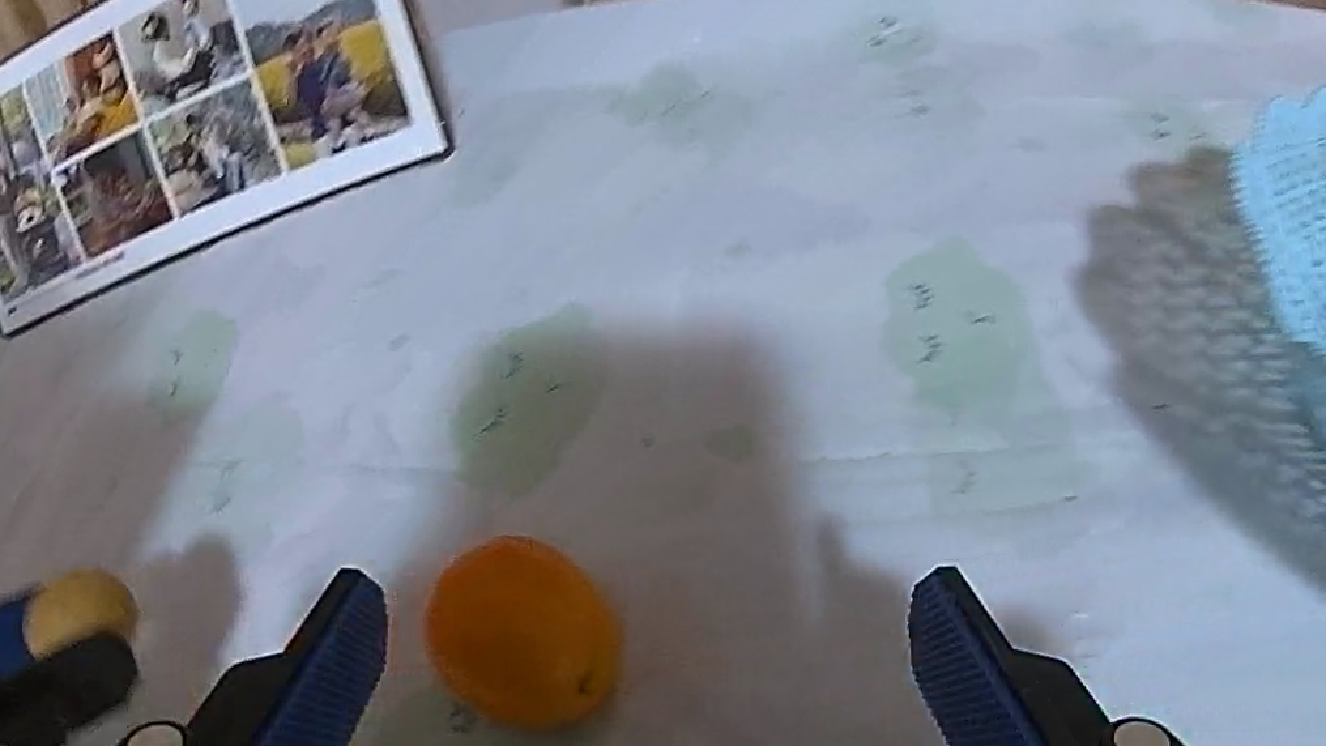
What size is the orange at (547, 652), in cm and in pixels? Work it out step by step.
Physical size ≈ 4.2 cm
Opposite edges: (439, 576), (611, 697)
Apparent size = √((611 - 439)² + (697 - 576)²) = 210 px
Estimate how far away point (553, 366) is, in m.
0.238
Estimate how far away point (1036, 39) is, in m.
0.338
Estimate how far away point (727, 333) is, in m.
0.233
